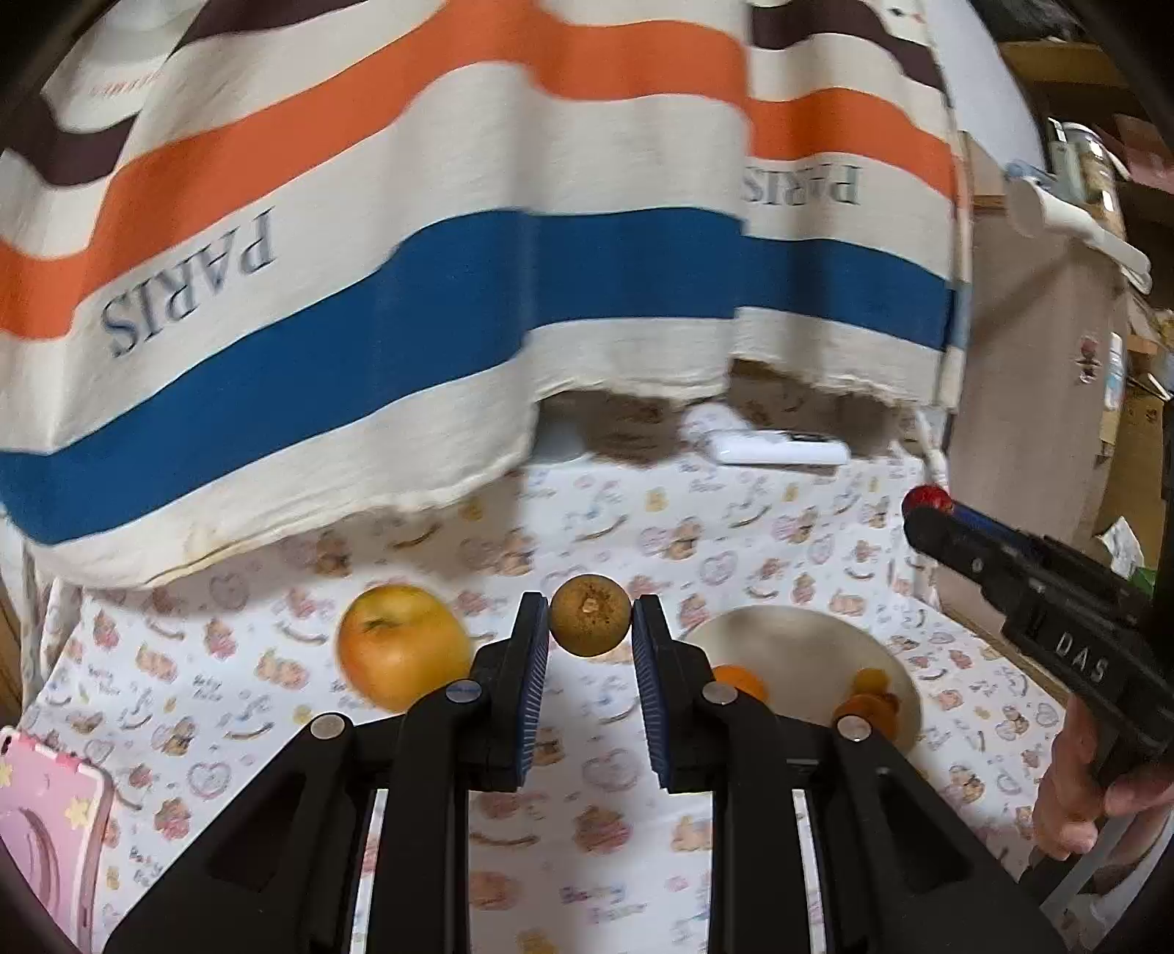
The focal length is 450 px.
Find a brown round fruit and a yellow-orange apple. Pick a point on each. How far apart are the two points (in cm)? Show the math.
Brown round fruit: at (591, 614), depth ≈ 11.6 cm
Yellow-orange apple: at (402, 646), depth ≈ 23.4 cm
Gap in the image plane ≈ 12.1 cm
Depth gap = 23.4 - 11.6 = 11.8 cm
Straight-line distance = sqrt(gap in the image plane^2 + depth gap^2) = sqrt(12.1^2 + 11.8^2) = 16.9 cm
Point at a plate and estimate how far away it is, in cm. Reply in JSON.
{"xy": [793, 638], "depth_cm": 34.2}
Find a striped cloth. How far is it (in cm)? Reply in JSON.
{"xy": [441, 257], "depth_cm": 15.5}
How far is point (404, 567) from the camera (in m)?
0.296
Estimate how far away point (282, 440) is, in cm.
19.2
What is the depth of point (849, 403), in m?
0.419
